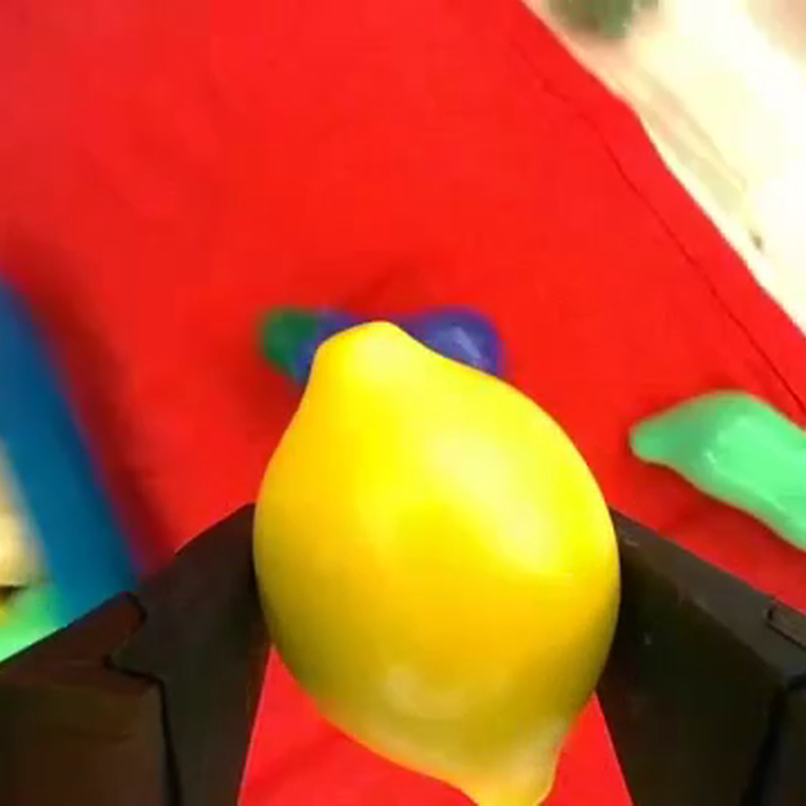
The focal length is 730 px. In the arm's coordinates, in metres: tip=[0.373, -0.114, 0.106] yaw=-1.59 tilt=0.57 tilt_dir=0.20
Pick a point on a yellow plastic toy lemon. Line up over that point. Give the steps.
Yellow plastic toy lemon: pixel (435, 545)
Where the gripper would land: (427, 537)
Gap right in the picture ≈ 0.002 m
Gap up in the picture ≈ -0.002 m
Picture right, in the arm's axes = (cos(yaw), sin(yaw)) = (cos(-1.59), sin(-1.59)) = (-0.019, -1.000)
Picture up, in the arm's axes = (-sin(yaw), cos(yaw)) = (1.000, -0.019)
Move = gap right * picture right + gap up * picture up = 0.002 * (-0.019, -1.000) + (-0.002) * (1.000, -0.019) = (-0.002, -0.002) m
New position = tip + move = (0.373, -0.114) + (-0.002, -0.002) = (0.371, -0.116) m
Distance to move = sqrt((-0.002)^2 + (-0.002)^2) = 0.003 m
Lined up before the move (within 0.02 m)? 0.003 < 0.02, so yes
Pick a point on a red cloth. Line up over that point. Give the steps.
Red cloth: pixel (202, 160)
Where the gripper would land: (427, 537)
Gap right in the picture ≈ -0.080 m
Gap up in the picture ≈ 0.131 m
Picture right, in the arm's axes = (cos(yaw), sin(yaw)) = (cos(-1.59), sin(-1.59)) = (-0.019, -1.000)
Picture up, in the arm's axes = (-sin(yaw), cos(yaw)) = (1.000, -0.019)
Move = gap right * picture right + gap up * picture up = -0.080 * (-0.019, -1.000) + 0.131 * (1.000, -0.019) = (0.133, 0.078) m
New position = tip + move = (0.373, -0.114) + (0.133, 0.078) = (0.506, -0.036) m
Distance to move = sqrt(0.133^2 + 0.078^2) = 0.154 m
Lined up before the move (within 0.02 m)? 0.154 >= 0.02, so no
